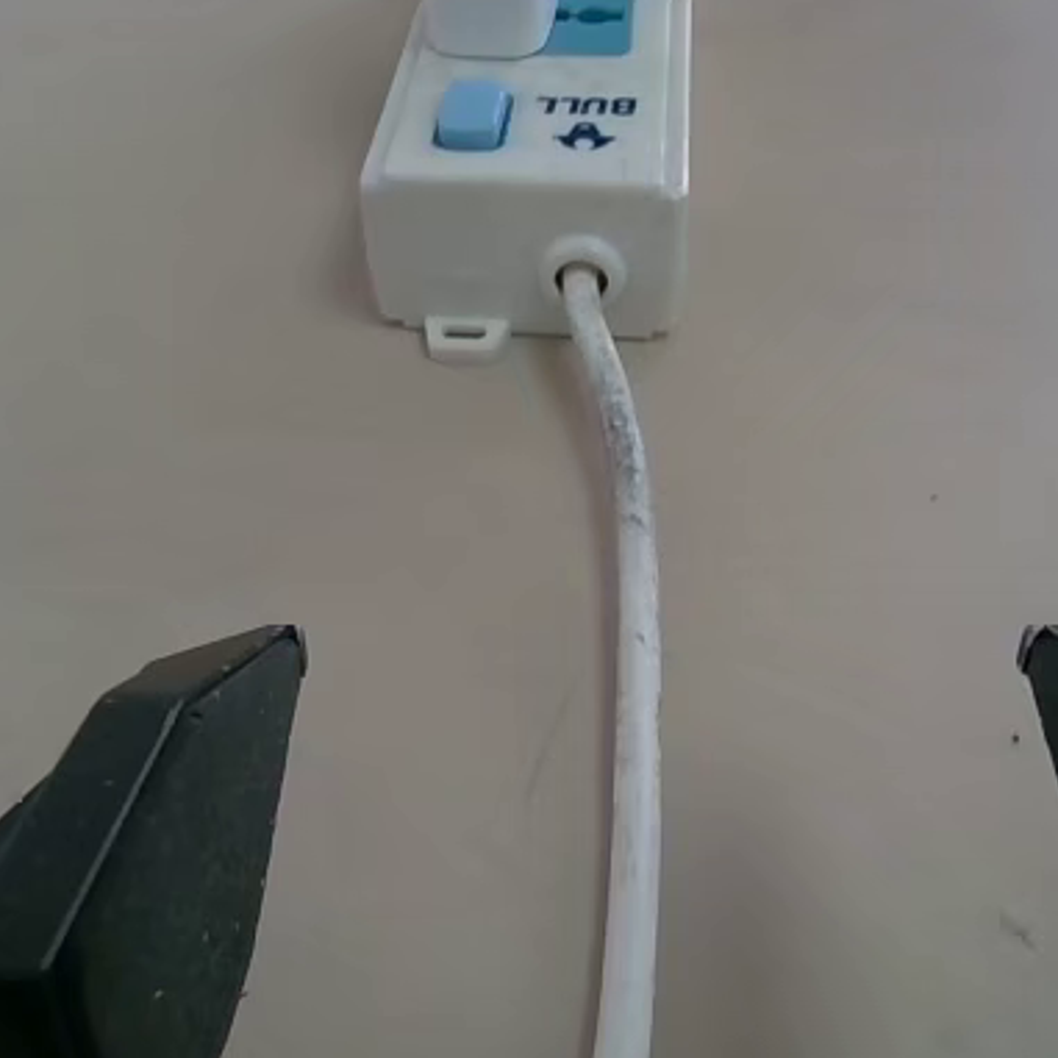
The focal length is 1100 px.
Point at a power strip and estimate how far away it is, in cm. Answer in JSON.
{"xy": [509, 170], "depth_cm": 18.9}
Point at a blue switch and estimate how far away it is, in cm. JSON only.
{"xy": [479, 106], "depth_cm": 19.4}
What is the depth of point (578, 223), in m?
0.191
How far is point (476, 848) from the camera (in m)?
0.146
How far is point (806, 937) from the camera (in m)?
0.136
